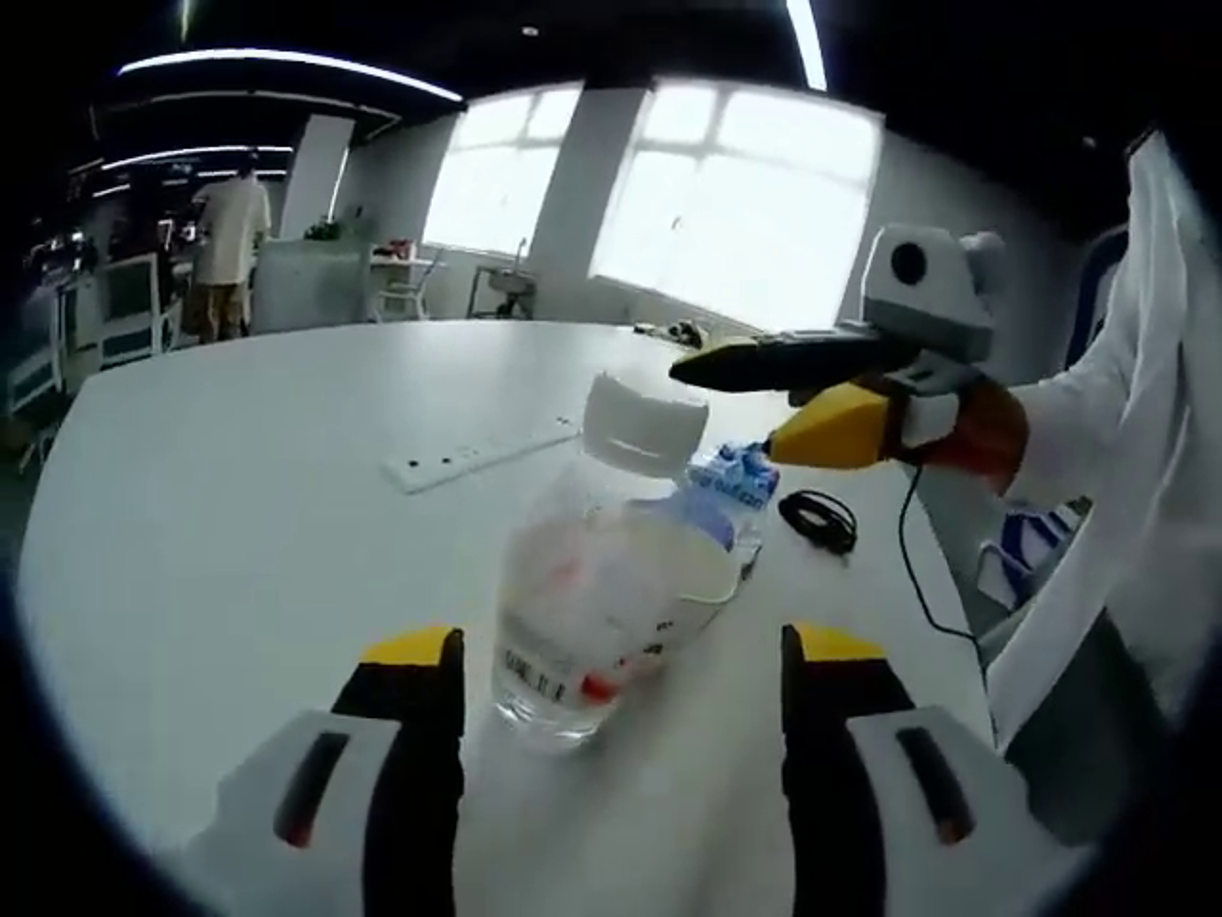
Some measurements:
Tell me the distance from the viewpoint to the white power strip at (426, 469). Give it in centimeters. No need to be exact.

Somewhere near 34 centimeters.

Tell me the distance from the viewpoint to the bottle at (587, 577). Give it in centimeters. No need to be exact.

Somewhere near 11 centimeters.

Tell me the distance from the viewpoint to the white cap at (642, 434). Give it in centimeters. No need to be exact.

Somewhere near 10 centimeters.

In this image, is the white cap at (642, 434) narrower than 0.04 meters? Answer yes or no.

yes

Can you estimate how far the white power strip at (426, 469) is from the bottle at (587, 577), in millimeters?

I'd say 289 millimeters.

